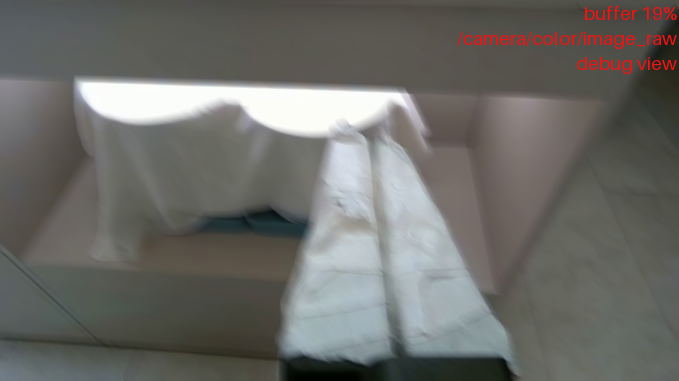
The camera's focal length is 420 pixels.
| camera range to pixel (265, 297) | 0.785 m |
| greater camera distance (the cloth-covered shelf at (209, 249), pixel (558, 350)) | pixel (558, 350) |
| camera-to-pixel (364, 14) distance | 0.353 m |
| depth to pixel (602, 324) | 1.099 m |
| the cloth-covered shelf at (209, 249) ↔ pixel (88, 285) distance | 0.252 m |
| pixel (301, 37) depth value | 0.373 m |
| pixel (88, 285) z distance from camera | 0.792 m |
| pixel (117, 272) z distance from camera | 0.745 m |
